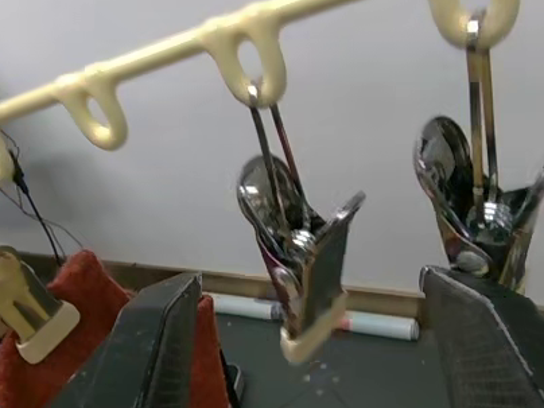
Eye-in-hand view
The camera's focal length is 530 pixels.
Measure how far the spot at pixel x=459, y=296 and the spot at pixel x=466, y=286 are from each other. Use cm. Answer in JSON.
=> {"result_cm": 0.2}
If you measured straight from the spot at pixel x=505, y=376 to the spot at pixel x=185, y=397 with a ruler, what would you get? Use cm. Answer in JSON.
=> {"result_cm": 4.7}
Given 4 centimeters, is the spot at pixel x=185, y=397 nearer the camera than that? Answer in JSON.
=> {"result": false}
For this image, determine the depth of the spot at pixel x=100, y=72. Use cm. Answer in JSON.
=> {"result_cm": 12.4}
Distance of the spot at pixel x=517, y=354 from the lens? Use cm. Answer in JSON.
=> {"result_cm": 6.9}
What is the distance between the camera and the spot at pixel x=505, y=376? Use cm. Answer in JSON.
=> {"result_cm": 7.0}
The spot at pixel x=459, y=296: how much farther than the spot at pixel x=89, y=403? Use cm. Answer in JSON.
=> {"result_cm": 2.4}
